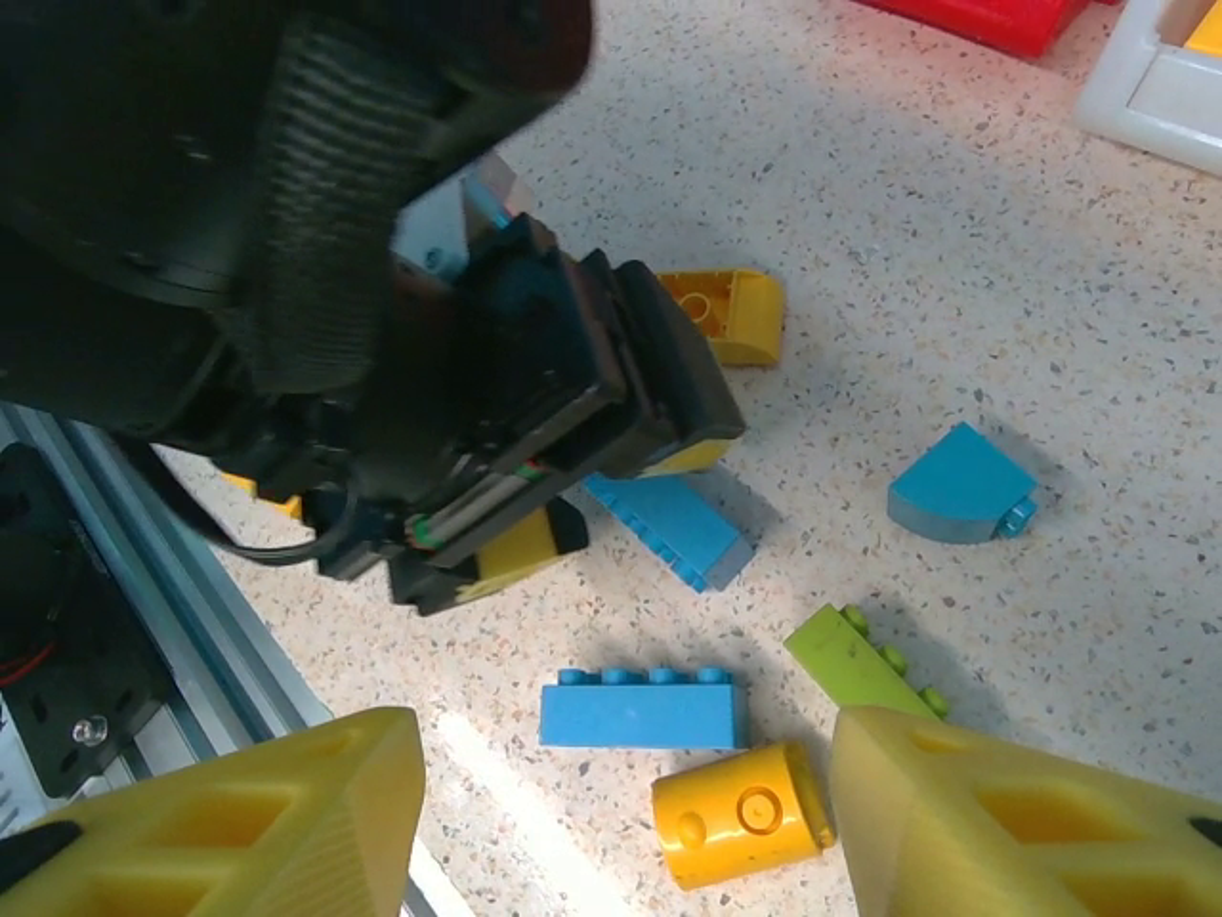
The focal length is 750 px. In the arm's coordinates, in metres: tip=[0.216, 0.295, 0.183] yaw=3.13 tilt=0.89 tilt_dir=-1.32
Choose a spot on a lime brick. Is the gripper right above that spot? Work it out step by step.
Lime brick: pixel (860, 661)
Where the gripper would land: (775, 760)
Gap right in the image ≈ 0.028 m
Gap up in the image ≈ 0.026 m
Image right, in the arm's axes = (cos(yaw), sin(yaw)) = (cos(3.13), sin(3.13)) = (-1.000, 0.012)
Image up, in the arm's axes = (-sin(yaw), cos(yaw)) = (-0.012, -1.000)
Move = gap right * image right + gap up * image up = 0.028 * (-1.000, 0.012) + 0.026 * (-0.012, -1.000) = (-0.028, -0.026) m
Target = tip + move = (0.216, 0.295) + (-0.028, -0.026) = (0.188, 0.269) m
Distance to move = sqrt((-0.028)^2 + (-0.026)^2) = 0.038 m
Lined up (within 0.02 m)? 0.038 >= 0.02, so no
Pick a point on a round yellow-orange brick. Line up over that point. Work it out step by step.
Round yellow-orange brick: pixel (741, 816)
Where the gripper would land: (775, 760)
Gap right in the image ≈ -0.011 m
Gap up in the image ≈ -0.016 m
Image right, in the arm's axes = (cos(yaw), sin(yaw)) = (cos(3.13), sin(3.13)) = (-1.000, 0.012)
Image up, in the arm's axes = (-sin(yaw), cos(yaw)) = (-0.012, -1.000)
Move = gap right * image right + gap up * image up = -0.011 * (-1.000, 0.012) + (-0.016) * (-0.012, -1.000) = (0.011, 0.016) m
Target = tip + move = (0.216, 0.295) + (0.011, 0.016) = (0.227, 0.311) m
Distance to move = sqrt(0.011^2 + 0.016^2) = 0.019 m
Lined up before moving (within 0.02 m)? 0.019 < 0.02, so yes
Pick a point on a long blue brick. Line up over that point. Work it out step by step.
Long blue brick: pixel (638, 705)
Where the gripper would land: (775, 760)
Gap right in the image ≈ -0.040 m
Gap up in the image ≈ 0.017 m
Image right, in the arm's axes = (cos(yaw), sin(yaw)) = (cos(3.13), sin(3.13)) = (-1.000, 0.012)
Image up, in the arm's axes = (-sin(yaw), cos(yaw)) = (-0.012, -1.000)
Move = gap right * image right + gap up * image up = -0.040 * (-1.000, 0.012) + 0.017 * (-0.012, -1.000) = (0.040, -0.017) m
Target = tip + move = (0.216, 0.295) + (0.040, -0.017) = (0.256, 0.278) m
Distance to move = sqrt(0.040^2 + (-0.017)^2) = 0.043 m
Lined up before moving (within 0.02 m)? 0.043 >= 0.02, so no
